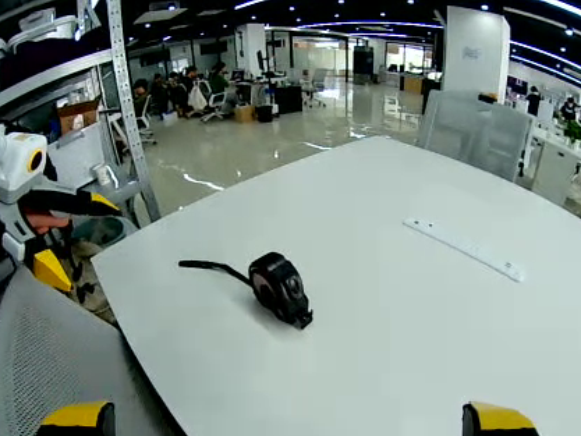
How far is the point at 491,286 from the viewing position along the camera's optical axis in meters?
0.445

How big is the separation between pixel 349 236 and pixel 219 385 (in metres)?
0.380

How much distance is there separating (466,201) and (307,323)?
605 mm

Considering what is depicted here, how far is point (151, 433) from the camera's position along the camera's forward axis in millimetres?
253

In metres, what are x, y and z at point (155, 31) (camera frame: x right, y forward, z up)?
(-2.893, 5.181, 4.365)

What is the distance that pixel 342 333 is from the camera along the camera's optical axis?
385mm

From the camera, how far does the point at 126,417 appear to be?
0.244 metres

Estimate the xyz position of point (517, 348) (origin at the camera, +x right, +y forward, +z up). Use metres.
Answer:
(0.358, 0.325, -0.182)

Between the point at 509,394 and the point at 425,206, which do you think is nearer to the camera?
the point at 509,394

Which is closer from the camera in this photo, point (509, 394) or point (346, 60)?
point (509, 394)

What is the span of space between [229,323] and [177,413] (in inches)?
6.10

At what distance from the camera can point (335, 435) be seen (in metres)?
0.258

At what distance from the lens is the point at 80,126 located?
1.037 metres

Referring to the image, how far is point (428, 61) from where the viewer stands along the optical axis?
520.8 centimetres

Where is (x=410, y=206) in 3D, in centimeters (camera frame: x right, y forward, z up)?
(29.4, 68.9, 3.5)

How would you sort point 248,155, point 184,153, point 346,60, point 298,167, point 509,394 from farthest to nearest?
point 346,60 > point 184,153 > point 248,155 > point 298,167 > point 509,394

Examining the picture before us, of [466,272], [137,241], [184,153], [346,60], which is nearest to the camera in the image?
[466,272]

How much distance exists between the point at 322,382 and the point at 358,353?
2.60 inches

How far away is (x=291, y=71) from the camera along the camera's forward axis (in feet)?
18.483

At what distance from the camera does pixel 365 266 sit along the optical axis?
50.5 cm

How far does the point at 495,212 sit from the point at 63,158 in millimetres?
1569

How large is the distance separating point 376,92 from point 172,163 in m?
4.452

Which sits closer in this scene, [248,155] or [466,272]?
[466,272]
